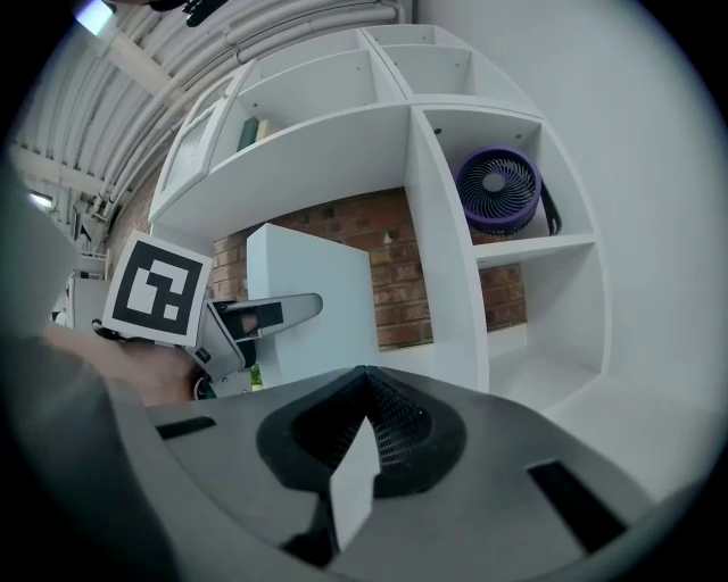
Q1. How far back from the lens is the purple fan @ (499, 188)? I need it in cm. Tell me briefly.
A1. Looking through the camera, the purple fan @ (499, 188) is about 21.0 cm away.

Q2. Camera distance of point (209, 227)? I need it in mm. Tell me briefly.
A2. Relative to the camera, point (209, 227) sits at a depth of 431 mm.

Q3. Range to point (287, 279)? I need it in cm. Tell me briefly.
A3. Relative to the camera, point (287, 279) sits at a depth of 19.0 cm.

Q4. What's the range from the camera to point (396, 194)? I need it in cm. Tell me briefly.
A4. The distance from the camera to point (396, 194) is 50.7 cm.

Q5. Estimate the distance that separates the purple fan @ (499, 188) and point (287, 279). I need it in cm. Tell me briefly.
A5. The actual distance between the purple fan @ (499, 188) and point (287, 279) is close to 34.0 cm.

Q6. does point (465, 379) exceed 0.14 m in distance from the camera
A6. yes

